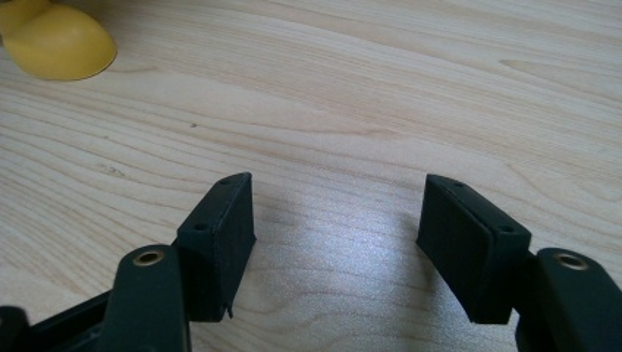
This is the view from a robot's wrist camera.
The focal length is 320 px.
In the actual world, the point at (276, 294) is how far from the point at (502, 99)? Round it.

Just about 13 centimetres.

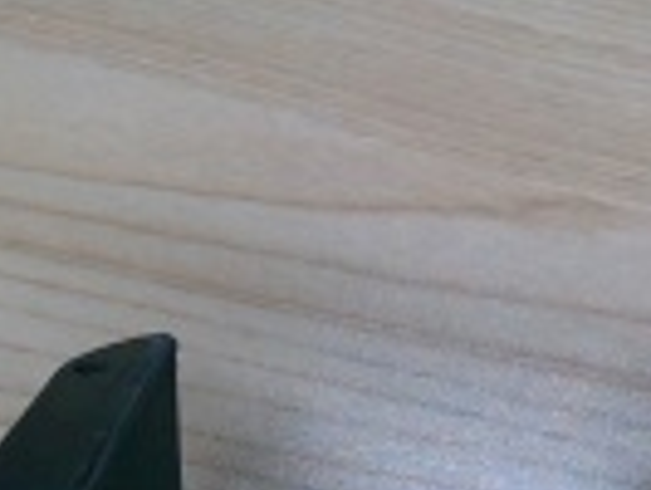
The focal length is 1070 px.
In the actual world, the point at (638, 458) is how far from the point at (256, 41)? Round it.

Just about 8 centimetres.

